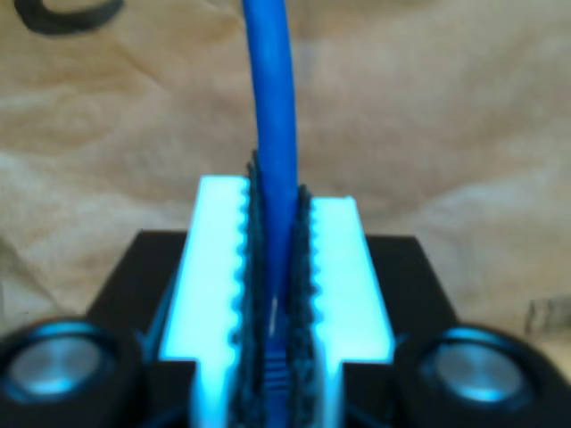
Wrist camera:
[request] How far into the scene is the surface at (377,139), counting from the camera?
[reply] 33.2 cm or so.
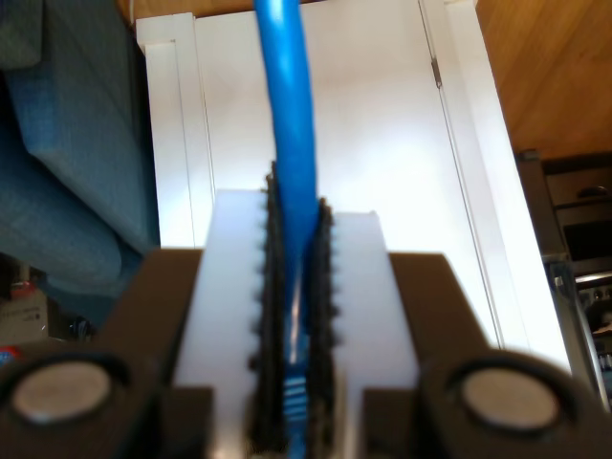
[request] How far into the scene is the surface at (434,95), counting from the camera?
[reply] 173.7 cm or so.
